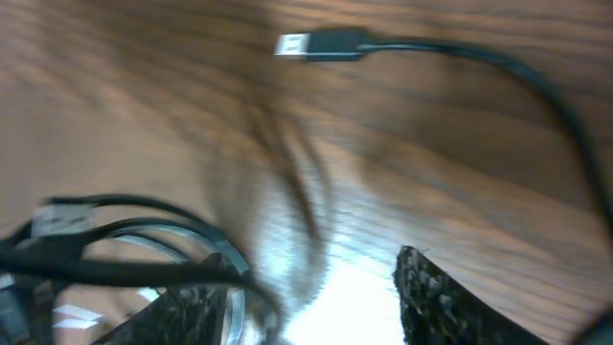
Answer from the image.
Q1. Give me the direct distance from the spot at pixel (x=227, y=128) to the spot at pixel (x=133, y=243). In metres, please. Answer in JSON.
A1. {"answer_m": 0.110}

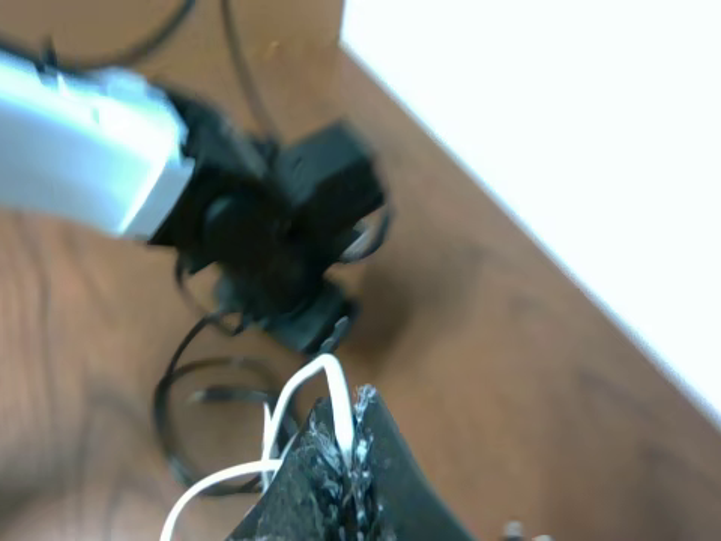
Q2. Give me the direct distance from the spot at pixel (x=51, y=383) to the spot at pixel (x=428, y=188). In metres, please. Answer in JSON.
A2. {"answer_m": 0.525}

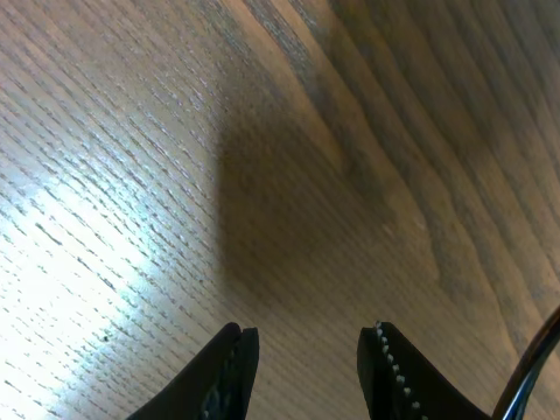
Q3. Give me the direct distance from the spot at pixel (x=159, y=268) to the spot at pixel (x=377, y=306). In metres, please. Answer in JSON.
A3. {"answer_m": 0.081}

